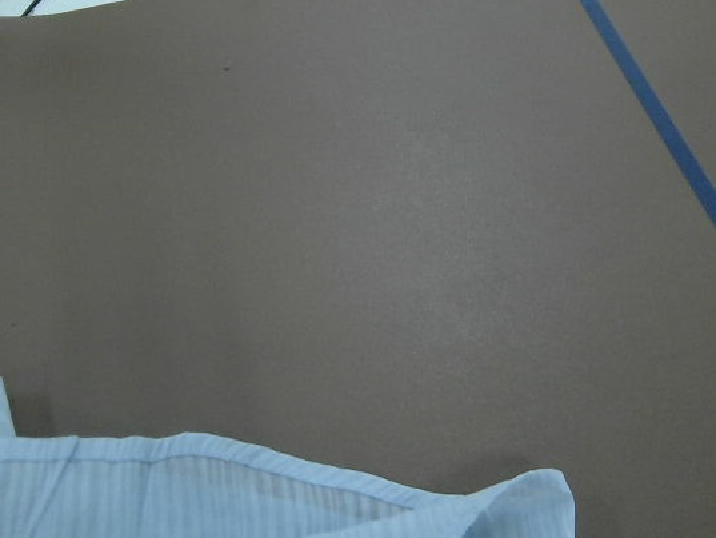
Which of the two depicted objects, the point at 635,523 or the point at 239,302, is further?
the point at 239,302

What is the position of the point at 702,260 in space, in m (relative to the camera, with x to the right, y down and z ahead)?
(0.154, -0.004, 0.271)

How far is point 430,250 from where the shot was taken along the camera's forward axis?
28.5cm

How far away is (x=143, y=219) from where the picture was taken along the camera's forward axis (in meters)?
0.307

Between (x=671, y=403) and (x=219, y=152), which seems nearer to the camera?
(x=671, y=403)

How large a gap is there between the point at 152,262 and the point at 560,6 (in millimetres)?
273

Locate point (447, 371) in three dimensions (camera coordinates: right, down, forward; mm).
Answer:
(37, 43, 254)

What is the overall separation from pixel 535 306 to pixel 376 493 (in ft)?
0.342

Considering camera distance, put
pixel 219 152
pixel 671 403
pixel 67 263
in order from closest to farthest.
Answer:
1. pixel 671 403
2. pixel 67 263
3. pixel 219 152

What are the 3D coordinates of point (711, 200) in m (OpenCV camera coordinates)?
(0.167, -0.032, 0.286)

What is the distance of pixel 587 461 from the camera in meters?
0.231

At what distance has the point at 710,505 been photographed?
0.220m

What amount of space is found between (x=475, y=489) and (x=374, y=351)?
6.8cm

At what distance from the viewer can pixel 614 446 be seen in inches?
9.19

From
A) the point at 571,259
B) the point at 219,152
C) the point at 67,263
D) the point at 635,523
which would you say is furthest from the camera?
the point at 219,152

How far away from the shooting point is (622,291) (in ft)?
0.874

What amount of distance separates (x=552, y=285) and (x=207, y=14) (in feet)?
0.870

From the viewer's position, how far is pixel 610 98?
0.323 meters

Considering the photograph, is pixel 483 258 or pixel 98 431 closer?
pixel 98 431

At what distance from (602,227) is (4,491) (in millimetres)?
276

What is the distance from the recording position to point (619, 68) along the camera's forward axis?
0.333 m

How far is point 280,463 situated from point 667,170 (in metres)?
0.227

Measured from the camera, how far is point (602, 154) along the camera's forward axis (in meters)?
0.305
